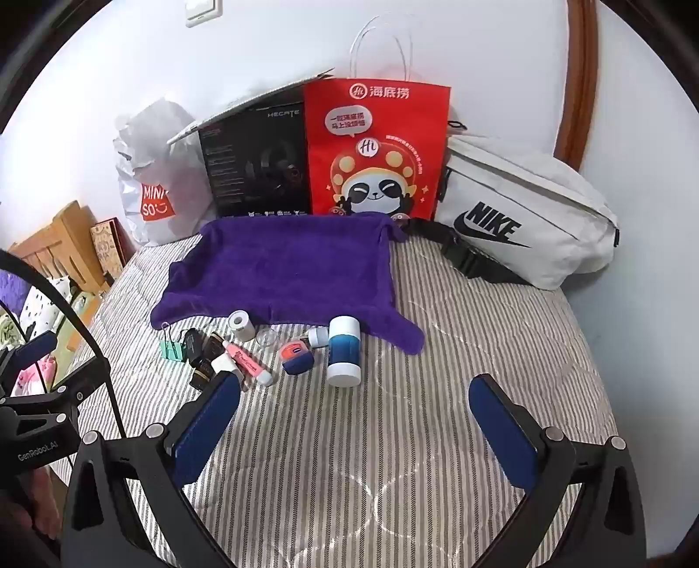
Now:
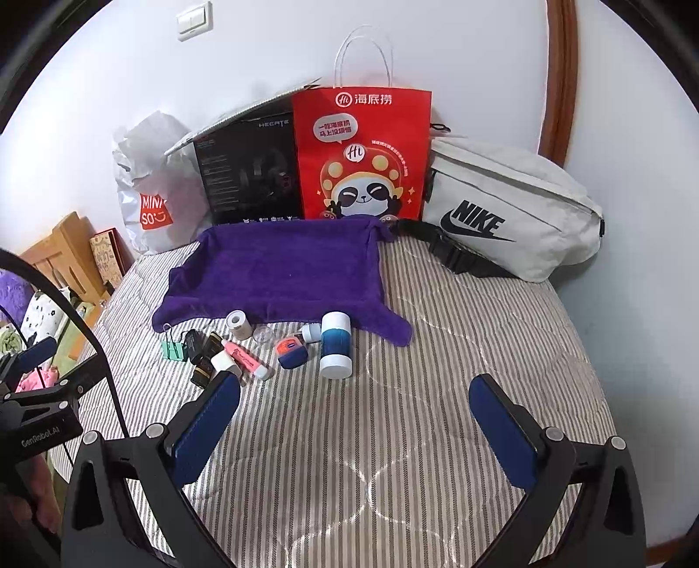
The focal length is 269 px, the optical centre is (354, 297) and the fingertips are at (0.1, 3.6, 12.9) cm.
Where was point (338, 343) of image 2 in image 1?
[347, 350]
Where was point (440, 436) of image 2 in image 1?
[449, 450]
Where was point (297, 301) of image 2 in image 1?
[303, 302]
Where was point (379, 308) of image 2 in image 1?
[390, 313]
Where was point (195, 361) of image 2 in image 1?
[194, 363]
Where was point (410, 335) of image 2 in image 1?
[421, 342]
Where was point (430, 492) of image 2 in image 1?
[437, 507]
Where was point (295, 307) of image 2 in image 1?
[301, 308]
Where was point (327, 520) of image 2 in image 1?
[331, 533]
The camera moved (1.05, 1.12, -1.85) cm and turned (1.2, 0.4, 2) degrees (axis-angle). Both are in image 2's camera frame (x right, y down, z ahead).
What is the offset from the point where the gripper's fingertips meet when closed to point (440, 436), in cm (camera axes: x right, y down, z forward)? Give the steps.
Same point in image 1: (449, 450)
Lens distortion: too large to triangulate
Depth by eye: about 24.8 cm
Right of the camera: about 9.0 cm
Down from the camera: about 14.7 cm
From the fingertips = (right, down, depth) - fingertips = (9.0, 14.7, 24.8) - (0.1, 3.6, 12.9) = (8.9, 11.1, 11.9) cm
If I closed now, would that point be between the fingertips? no
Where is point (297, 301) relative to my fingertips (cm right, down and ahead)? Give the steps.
Same point in image 1: (303, 302)
Lens distortion: small
Without the rotation = (303, 302) rotated by (-1.2, -0.4, -2) degrees = (301, 309)
Parallax in y = 309 - 301 = 8 px, too small to triangulate
Depth by eye: about 33.9 cm
Right of the camera: about -7.4 cm
Down from the camera: about 0.6 cm
From the fingertips = (right, down, depth) - fingertips = (-7.4, 0.6, 33.9) - (0.1, 3.6, 12.9) = (-7.5, -3.0, 21.0) cm
If I closed now, would that point be between the fingertips? no
